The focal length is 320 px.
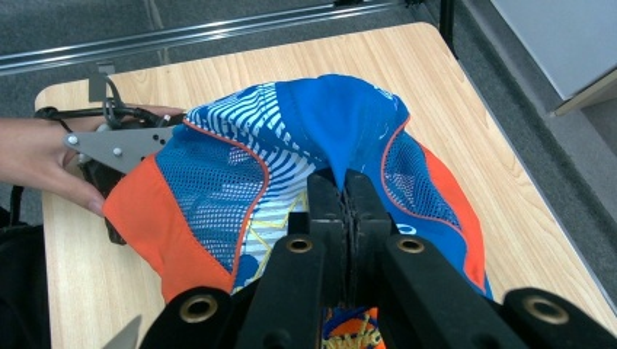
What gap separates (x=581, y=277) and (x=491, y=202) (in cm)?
14.0

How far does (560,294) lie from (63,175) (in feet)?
1.834

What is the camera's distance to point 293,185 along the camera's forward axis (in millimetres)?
126

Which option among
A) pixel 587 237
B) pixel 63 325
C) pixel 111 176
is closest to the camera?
pixel 111 176

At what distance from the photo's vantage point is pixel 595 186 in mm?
1187

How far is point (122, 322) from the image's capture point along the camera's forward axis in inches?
12.53

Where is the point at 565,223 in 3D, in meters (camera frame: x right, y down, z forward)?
(0.925, 0.177, 1.128)

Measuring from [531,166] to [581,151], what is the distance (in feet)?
0.761

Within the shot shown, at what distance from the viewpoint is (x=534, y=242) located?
41.2 centimetres

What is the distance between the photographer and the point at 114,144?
23.8 cm

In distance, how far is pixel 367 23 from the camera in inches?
56.06

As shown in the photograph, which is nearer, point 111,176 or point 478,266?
point 478,266

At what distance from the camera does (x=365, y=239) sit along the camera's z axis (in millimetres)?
79

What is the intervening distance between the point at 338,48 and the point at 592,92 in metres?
1.202

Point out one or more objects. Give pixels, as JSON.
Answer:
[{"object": "cap", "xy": [240, 181]}]

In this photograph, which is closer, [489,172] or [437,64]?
[489,172]

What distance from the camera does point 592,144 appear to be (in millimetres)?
1262

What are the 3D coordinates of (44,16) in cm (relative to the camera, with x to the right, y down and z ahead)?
(-98.5, -58.9, 117.6)
